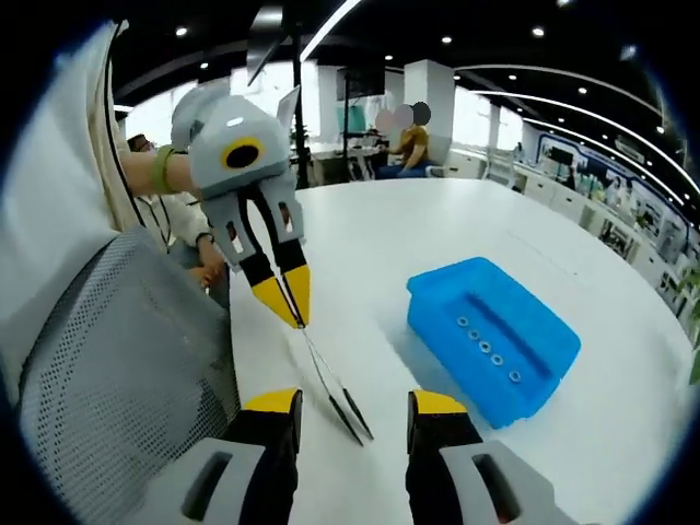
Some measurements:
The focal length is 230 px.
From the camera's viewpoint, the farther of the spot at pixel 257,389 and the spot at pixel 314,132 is the spot at pixel 314,132.
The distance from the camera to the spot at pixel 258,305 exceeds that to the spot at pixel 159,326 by 11.0 cm.
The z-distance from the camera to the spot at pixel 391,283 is 29.5 cm.
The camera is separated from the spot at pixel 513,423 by 13.7 cm.
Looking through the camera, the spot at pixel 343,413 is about 16.2 cm away.
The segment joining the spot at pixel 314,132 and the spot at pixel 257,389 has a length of 451.3 cm.
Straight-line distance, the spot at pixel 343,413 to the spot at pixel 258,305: 16.7 cm.
